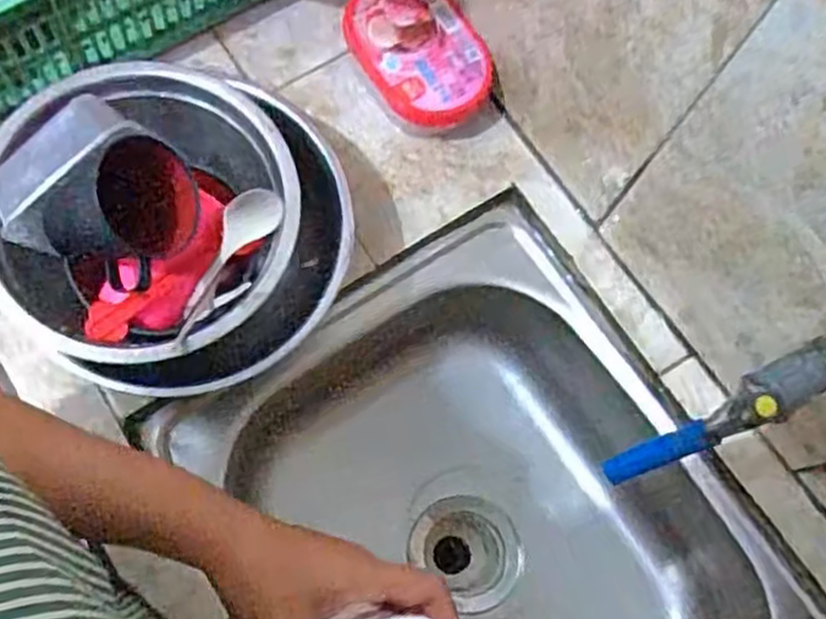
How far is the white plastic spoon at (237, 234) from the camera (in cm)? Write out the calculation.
Edges: (284, 207), (172, 350)
True span parallel to the image plane ≈ 13.4 cm
Span in pixels = √((284 - 172)² + (350 - 207)²) = 182 px
Focal length ≈ 780 px
Distance = focal length · true span / span in pixels = 780 · 13.4 / 182 = 57.4 cm
